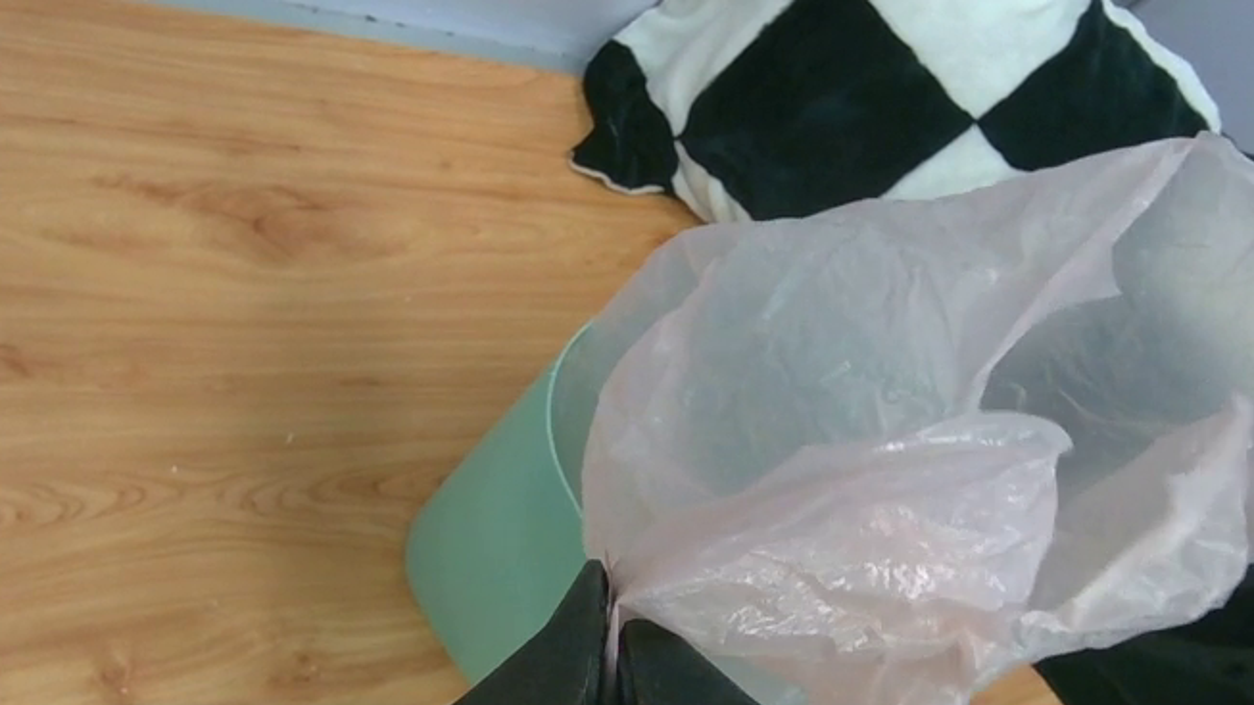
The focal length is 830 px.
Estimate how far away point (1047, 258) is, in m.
0.200
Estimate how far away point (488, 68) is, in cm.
63.5
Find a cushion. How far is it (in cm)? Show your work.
Position in the image: (778, 106)
Edge pixels: (592, 110), (1216, 110)
Size in the image = 1216 - 592 = 624 px
Actual size ≈ 46.4 cm
Distance = focal length · actual size / size in the image = 830 · 46.4 / 624 = 61.7 cm
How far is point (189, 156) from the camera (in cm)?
50.5
